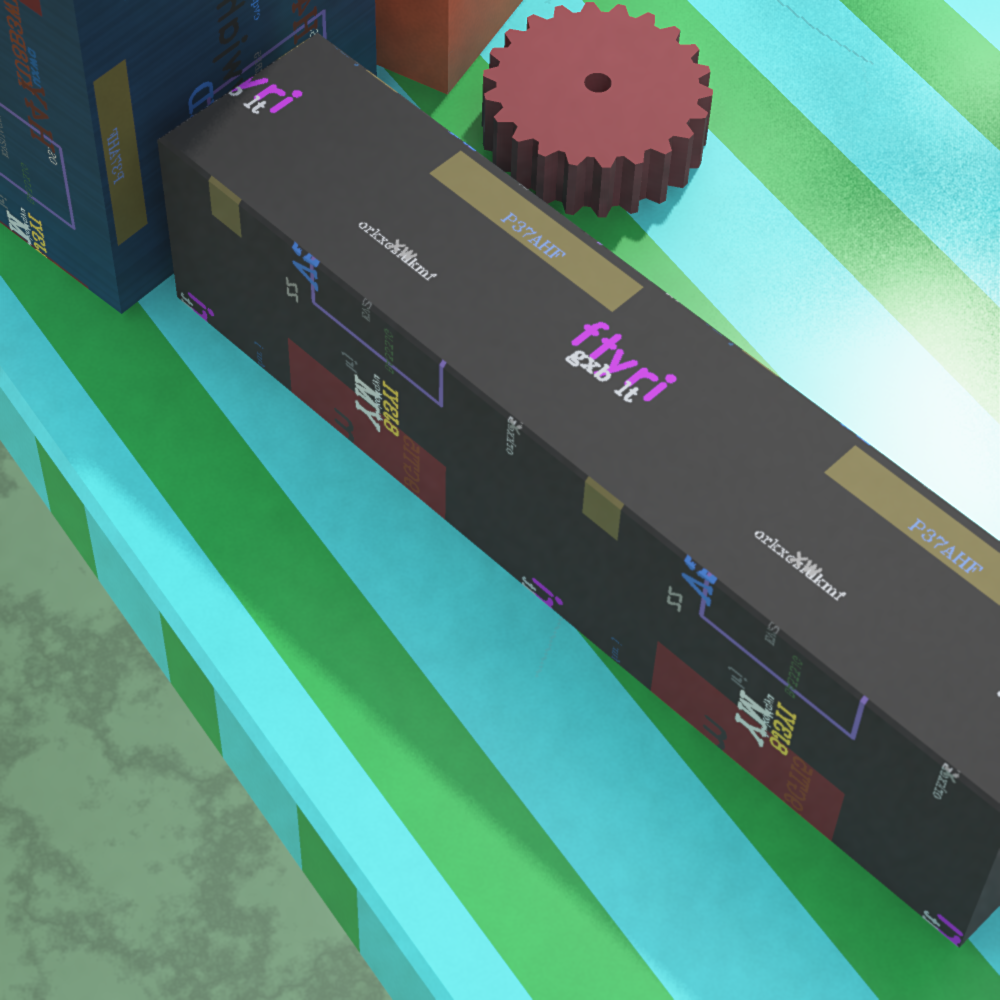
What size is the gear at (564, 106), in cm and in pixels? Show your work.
Actual size ≈ 4.7 cm
Opposite edges: (482, 101), (709, 117)
Size in pixels = sqrt((709 - 482)^2 + (117 - 101)^2) = 228 px
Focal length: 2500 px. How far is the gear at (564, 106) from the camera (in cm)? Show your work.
Distance from the camera = focal length * actual size / size in pixels = 2500 * 4.7 / 228 = 51.5 cm
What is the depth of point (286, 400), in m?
0.49
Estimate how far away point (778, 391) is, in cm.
43.1
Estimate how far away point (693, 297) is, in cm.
50.4
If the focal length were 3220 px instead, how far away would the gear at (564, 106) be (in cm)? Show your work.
Distance from the camera = focal length * actual size / size in pixels = 3220 * 4.7 / 228 = 66.4 cm
